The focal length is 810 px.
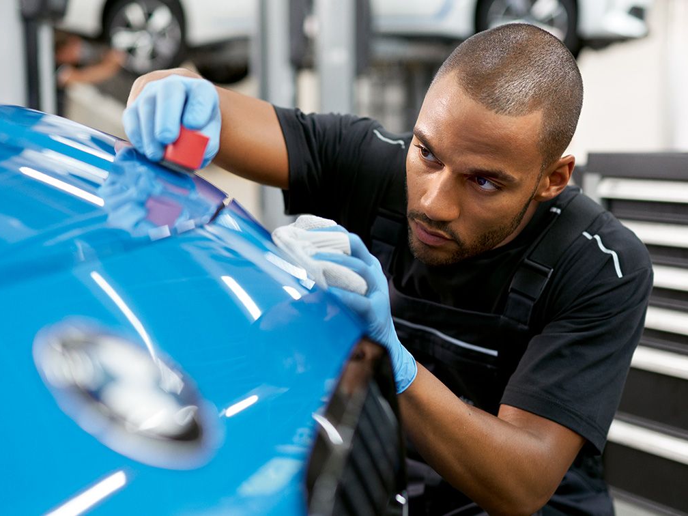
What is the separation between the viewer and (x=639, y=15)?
4506 millimetres

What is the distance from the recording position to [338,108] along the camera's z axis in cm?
403

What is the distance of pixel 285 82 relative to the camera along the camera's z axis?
4.21m

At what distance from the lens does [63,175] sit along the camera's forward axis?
0.65m

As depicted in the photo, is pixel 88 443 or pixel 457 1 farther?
pixel 457 1

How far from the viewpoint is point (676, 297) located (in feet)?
6.73

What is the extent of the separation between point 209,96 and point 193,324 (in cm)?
64

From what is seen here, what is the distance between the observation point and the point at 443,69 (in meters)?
1.13

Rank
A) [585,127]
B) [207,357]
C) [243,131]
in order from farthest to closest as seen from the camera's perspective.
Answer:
1. [585,127]
2. [243,131]
3. [207,357]

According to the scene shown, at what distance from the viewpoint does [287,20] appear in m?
4.16

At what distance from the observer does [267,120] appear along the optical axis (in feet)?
4.38

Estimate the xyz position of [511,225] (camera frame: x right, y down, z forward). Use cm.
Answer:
(24, -5, 115)

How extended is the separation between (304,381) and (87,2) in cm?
431

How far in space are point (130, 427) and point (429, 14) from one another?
165 inches

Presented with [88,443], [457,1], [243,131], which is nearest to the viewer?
[88,443]

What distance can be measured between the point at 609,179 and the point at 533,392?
4.07ft

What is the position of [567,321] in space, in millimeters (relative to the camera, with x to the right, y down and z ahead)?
(310, 88, 1127)

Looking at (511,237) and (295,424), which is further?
(511,237)

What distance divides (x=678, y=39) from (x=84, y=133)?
461 centimetres

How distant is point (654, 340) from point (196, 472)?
1840 mm

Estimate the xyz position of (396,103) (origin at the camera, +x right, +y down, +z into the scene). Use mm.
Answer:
(323, -959, 5019)

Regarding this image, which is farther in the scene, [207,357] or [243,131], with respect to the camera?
[243,131]

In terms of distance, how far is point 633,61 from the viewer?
500cm
